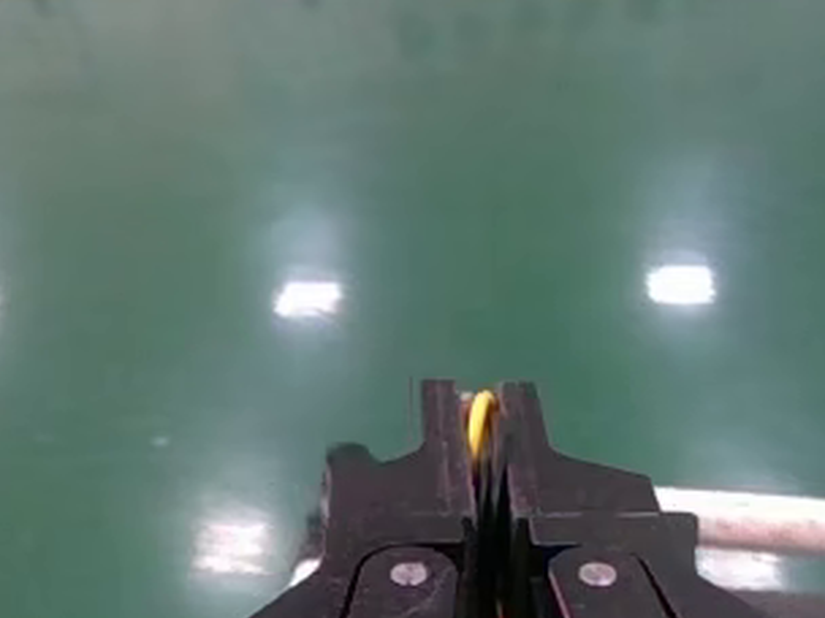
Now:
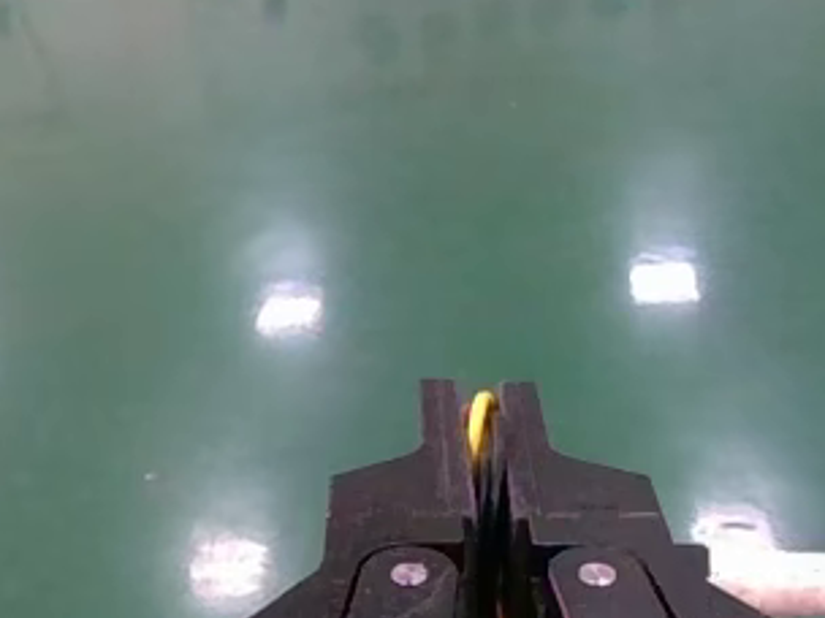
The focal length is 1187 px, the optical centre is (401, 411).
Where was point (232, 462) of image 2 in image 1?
[242, 432]
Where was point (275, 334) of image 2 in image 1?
[292, 314]
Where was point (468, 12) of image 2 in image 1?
[498, 10]
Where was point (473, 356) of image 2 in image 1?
[482, 345]
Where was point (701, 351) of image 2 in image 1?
[712, 346]
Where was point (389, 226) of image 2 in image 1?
[409, 215]
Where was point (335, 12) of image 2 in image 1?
[368, 4]
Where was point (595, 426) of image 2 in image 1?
[596, 417]
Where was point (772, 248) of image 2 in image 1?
[780, 254]
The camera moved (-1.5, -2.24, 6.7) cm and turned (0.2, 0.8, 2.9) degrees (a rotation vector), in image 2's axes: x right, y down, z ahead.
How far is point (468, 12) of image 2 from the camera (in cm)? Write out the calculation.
Match in image 1: (498, 10)
Lens distortion: small
Corrected for the turn = (498, 10) rotated by (-0.2, -0.8, -2.9) degrees = (461, 11)
Disparity in x = 461 - 468 = -7 px, too small to triangulate
Estimated depth ~ 352.2 cm
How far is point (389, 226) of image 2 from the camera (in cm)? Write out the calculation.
Match in image 1: (409, 215)
Lens distortion: small
Corrected for the turn = (409, 215) rotated by (-0.2, -0.8, -2.9) degrees = (383, 220)
Disparity in x = 383 - 389 = -6 px, too small to triangulate
Estimated depth ~ 249.6 cm
